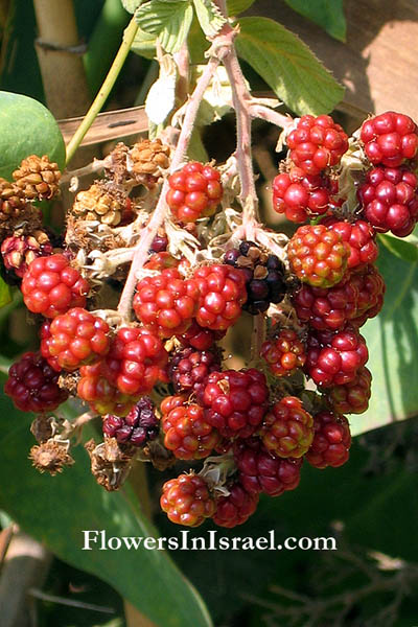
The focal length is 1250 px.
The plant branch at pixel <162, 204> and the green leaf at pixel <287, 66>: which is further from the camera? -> green leaf
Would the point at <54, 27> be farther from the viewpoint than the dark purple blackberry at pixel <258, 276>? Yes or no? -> Yes.
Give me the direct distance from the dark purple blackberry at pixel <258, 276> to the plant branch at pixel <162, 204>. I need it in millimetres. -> 23
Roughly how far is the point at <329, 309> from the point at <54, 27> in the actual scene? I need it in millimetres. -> 131
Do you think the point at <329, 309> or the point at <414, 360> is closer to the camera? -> point at <329, 309>
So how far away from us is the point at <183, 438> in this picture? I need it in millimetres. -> 234
